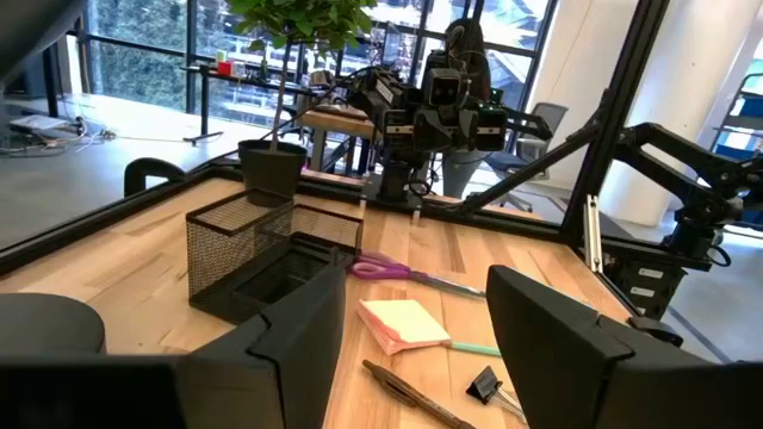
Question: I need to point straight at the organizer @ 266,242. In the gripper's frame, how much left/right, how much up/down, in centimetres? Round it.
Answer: 13 centimetres to the left and 11 centimetres down

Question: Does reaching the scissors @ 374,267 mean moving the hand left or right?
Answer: left

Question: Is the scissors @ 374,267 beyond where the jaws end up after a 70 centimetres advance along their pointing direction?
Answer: no

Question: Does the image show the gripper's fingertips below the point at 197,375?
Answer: no

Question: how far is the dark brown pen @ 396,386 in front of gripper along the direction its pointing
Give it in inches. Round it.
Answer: 6 inches

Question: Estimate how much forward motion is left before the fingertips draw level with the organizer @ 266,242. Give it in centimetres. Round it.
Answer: 27 centimetres

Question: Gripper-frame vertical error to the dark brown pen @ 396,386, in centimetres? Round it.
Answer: 19 centimetres down

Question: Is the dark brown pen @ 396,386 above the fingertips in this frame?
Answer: no

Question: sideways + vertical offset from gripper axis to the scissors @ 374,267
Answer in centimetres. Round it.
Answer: 2 centimetres to the left and 18 centimetres down

